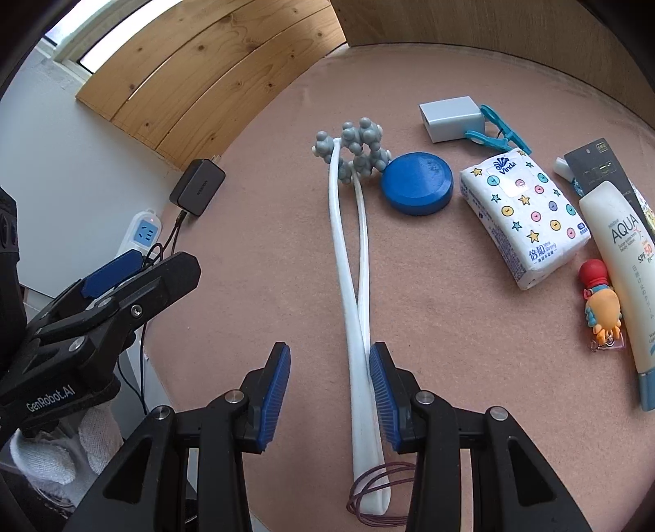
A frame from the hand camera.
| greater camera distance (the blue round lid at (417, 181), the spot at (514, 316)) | blue round lid at (417, 181) |
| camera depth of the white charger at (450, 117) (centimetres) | 14.2 |
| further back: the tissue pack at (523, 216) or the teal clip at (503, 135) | teal clip |
